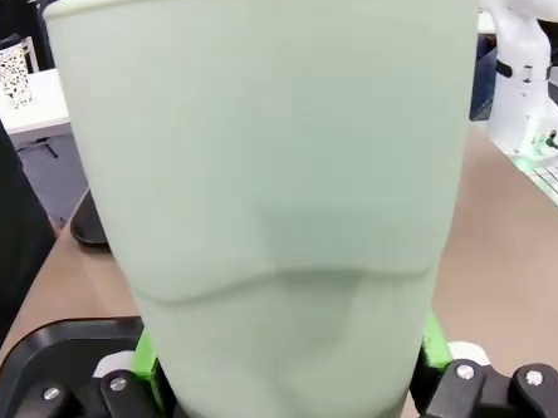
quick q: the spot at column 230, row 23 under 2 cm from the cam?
No.

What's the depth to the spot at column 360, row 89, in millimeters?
62 mm.

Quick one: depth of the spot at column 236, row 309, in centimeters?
8.1 cm.

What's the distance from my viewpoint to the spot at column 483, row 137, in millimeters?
632 mm.

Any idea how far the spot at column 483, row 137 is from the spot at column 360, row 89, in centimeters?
64.8 cm.

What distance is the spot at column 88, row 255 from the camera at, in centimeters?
47.4 cm.

